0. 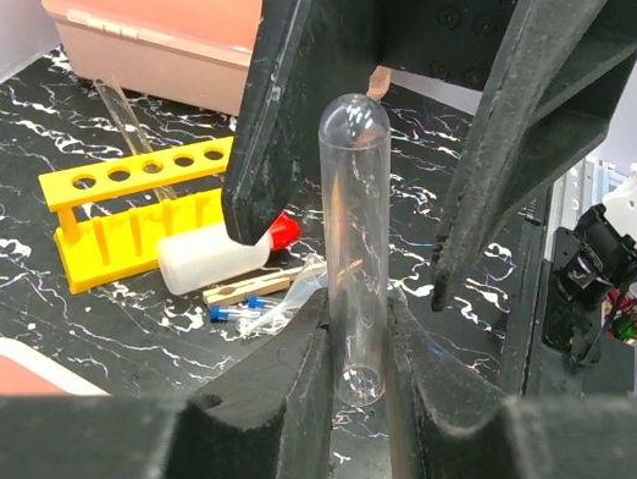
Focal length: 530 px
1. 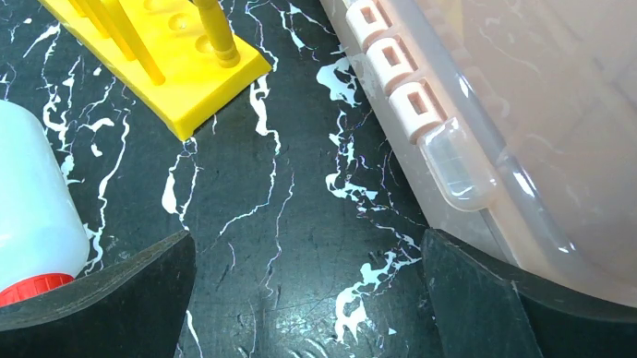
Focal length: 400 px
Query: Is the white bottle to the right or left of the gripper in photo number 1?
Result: Left.
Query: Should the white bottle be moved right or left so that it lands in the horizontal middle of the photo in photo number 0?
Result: Right.
